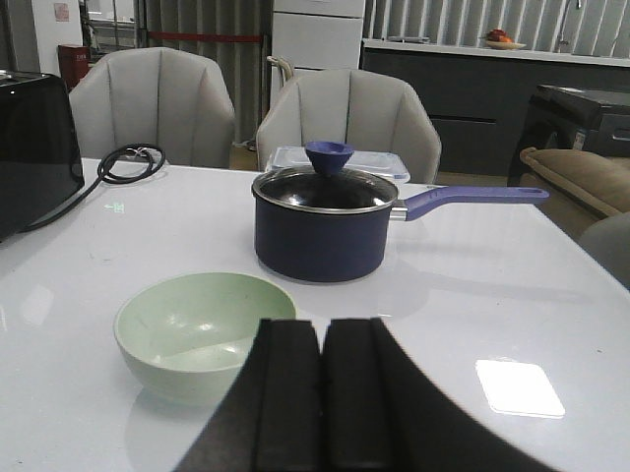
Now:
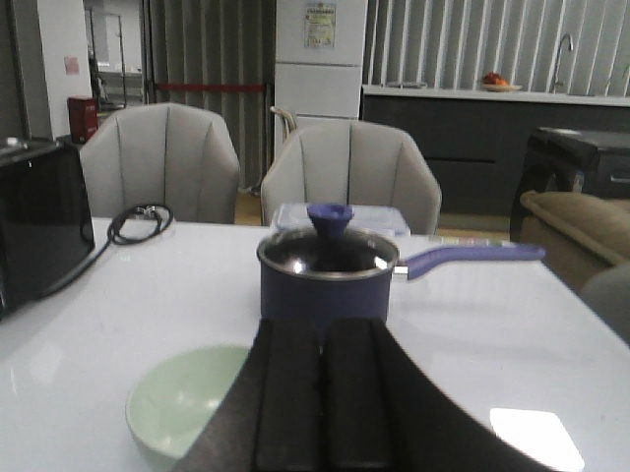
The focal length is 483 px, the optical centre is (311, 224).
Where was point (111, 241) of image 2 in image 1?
[102, 179]
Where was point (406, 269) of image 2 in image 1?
[404, 209]
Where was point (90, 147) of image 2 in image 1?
[80, 90]
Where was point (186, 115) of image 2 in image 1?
[179, 59]
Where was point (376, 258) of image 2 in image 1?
[375, 197]
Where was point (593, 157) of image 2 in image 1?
[595, 116]
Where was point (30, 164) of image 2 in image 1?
[12, 91]
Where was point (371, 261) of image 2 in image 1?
[370, 199]
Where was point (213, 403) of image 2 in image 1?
[205, 331]
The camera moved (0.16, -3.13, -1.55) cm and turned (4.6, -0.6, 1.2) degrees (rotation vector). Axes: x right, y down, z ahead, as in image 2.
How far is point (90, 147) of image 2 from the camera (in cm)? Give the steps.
Same point in image 1: (80, 90)
Lens distortion: small
Without the rotation = (80, 90) rotated by (-4.6, 0.6, -1.2) degrees = (88, 136)
Parallax in y = 136 - 147 = -11 px
Pixels from centre = 136 - 224 = -88 px
Depth = (focal length × move down - pixels from centre × move ahead) / parallax = (483 × (-3.13) - (-88) × (-1.55)) / (-11) = (-1511.79 - 136.4) / (-11) = -1648.19 / (-11) = 149.8 cm
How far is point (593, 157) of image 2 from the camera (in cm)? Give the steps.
Same point in image 1: (595, 116)
Lens distortion: small
Without the rotation = (595, 116) rotated by (-4.6, 0.6, -1.2) degrees = (596, 150)
Parallax in y = 150 - 157 = -7 px, too small to triangulate
Depth ≈ 180.6 cm
